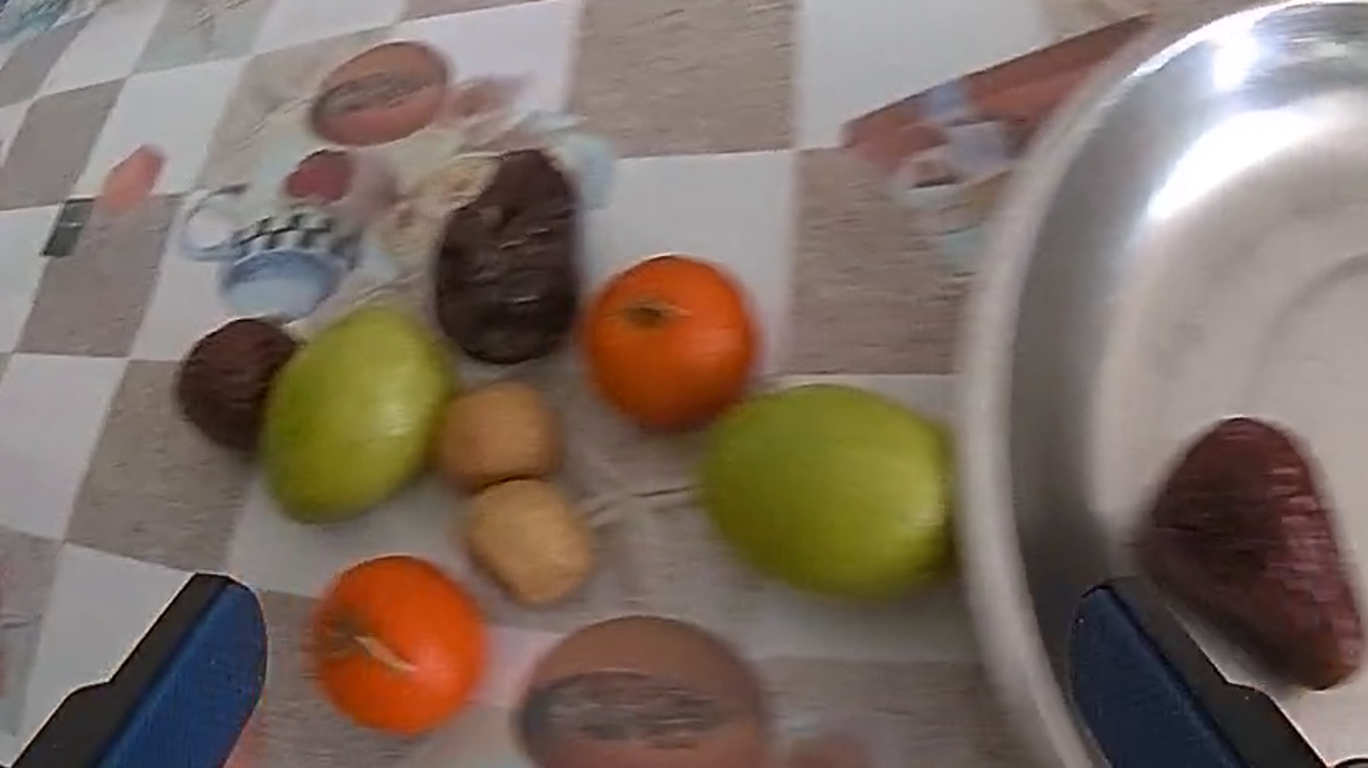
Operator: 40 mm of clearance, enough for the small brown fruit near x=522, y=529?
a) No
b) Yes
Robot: b)
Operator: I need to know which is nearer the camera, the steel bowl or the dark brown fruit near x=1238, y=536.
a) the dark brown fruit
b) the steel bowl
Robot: a)
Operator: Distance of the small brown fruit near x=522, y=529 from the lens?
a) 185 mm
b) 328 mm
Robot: a)
